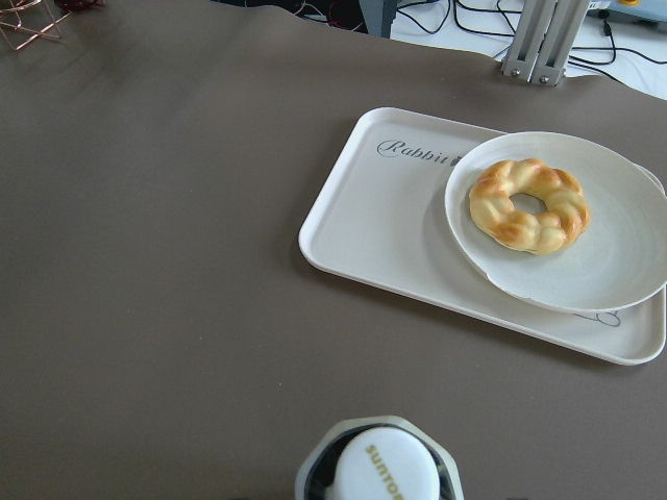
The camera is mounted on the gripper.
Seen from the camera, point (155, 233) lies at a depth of 45.4 cm.
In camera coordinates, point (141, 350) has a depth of 38.6 cm.
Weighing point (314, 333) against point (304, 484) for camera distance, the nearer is point (304, 484).
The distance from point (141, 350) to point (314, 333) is 13.9 cm.
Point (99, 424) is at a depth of 35.4 cm.
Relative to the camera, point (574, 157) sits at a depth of 47.5 cm.
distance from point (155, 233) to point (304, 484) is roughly 34.2 cm
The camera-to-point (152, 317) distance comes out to 40.3 cm.
